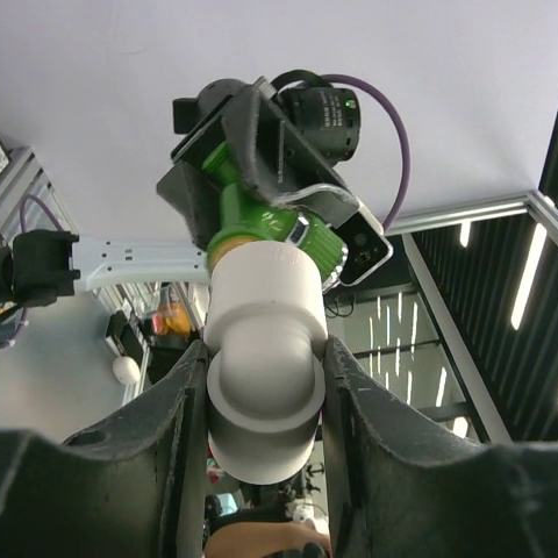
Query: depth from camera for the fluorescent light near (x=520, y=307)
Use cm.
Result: About 342.9 cm
